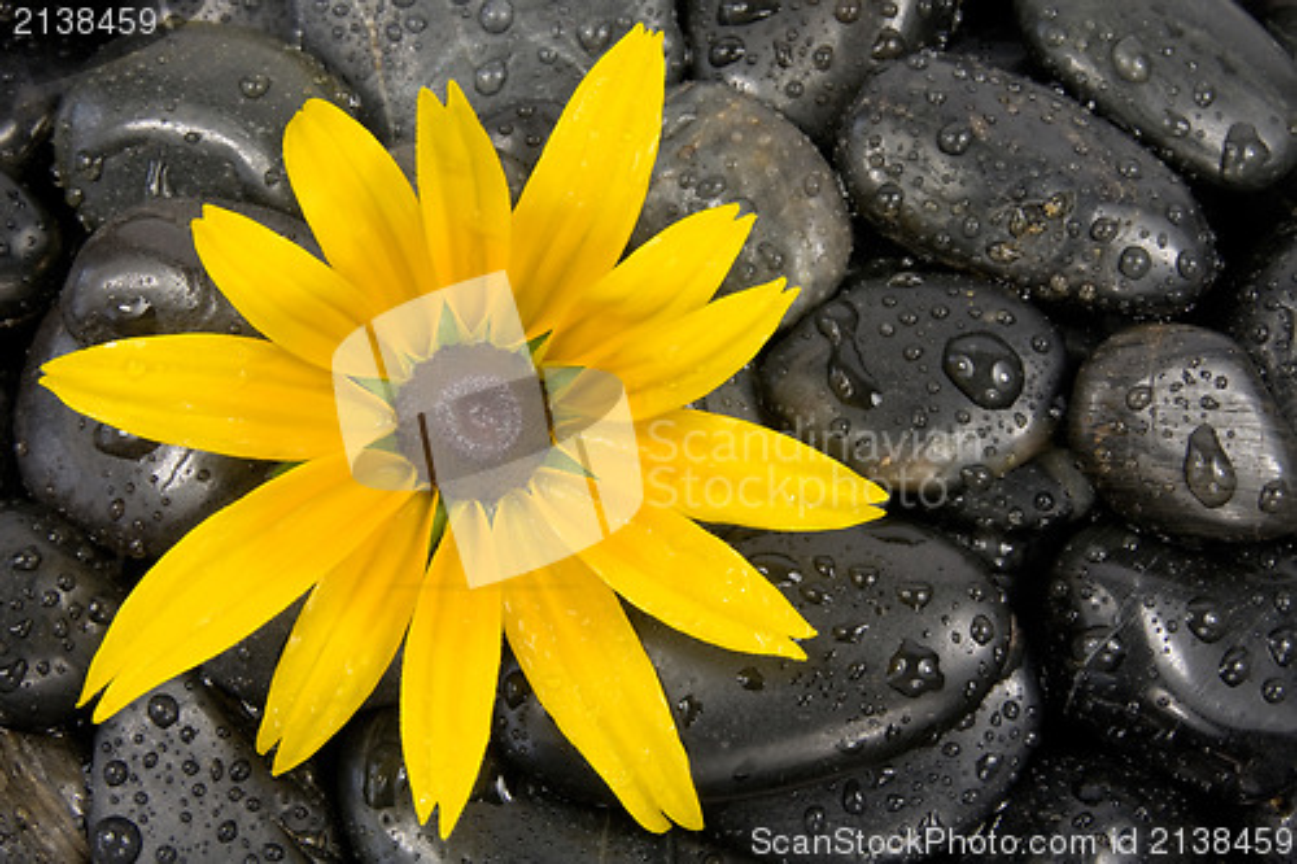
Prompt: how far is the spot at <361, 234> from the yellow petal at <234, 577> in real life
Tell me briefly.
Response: Close to 0.039 m.

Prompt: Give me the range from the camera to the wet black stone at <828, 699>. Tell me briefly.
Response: Maybe 0.227 m.

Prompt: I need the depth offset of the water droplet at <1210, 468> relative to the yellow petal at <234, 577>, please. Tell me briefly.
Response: Estimated 0.049 m.

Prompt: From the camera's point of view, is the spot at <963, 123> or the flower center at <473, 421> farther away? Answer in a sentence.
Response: I'd go with the spot at <963, 123>.

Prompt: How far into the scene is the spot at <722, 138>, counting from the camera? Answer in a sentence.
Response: It's about 0.243 m away.

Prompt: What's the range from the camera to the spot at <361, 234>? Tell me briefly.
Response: 0.194 m.

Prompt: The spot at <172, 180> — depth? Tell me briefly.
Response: Approximately 0.241 m.

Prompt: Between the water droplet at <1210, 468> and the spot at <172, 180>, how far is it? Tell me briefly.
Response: Around 0.144 m, point to point.

